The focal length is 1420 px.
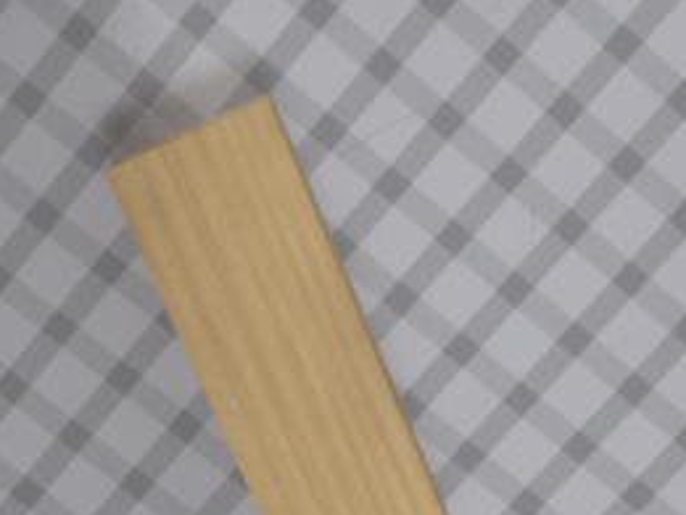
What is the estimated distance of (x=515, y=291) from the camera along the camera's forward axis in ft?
0.95

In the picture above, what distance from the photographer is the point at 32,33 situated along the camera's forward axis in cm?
27.8

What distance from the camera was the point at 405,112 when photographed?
28.2 cm

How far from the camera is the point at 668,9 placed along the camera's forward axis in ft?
0.91

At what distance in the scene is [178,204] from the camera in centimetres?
26.6

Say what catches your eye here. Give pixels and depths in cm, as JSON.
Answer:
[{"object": "block", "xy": [283, 349], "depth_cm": 27.2}]
